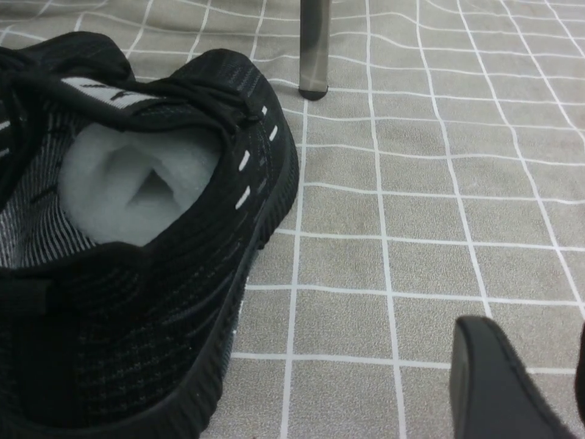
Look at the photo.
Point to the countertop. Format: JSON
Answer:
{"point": null}
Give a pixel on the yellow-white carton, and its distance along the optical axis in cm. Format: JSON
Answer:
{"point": null, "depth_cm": null}
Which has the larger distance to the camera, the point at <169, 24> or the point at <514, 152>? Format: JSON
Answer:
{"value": "point at <169, 24>"}
